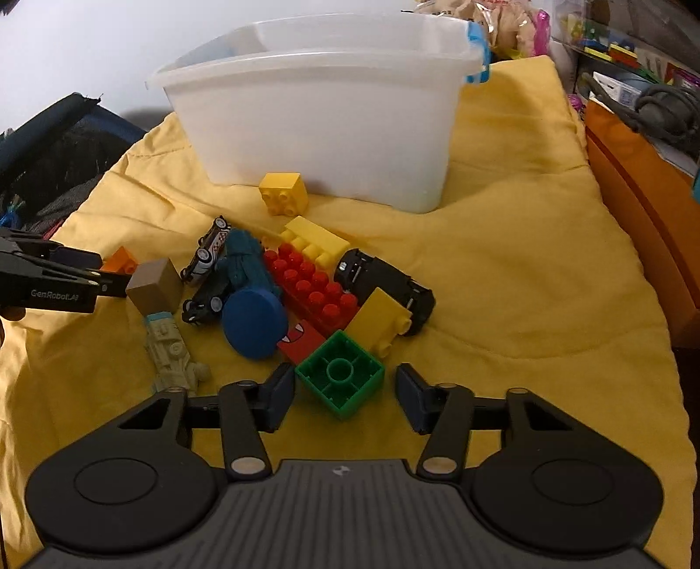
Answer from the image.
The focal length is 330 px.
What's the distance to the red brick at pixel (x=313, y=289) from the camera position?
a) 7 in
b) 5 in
a
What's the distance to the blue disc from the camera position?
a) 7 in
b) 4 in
a
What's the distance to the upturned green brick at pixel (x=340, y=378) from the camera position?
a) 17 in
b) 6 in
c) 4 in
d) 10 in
b
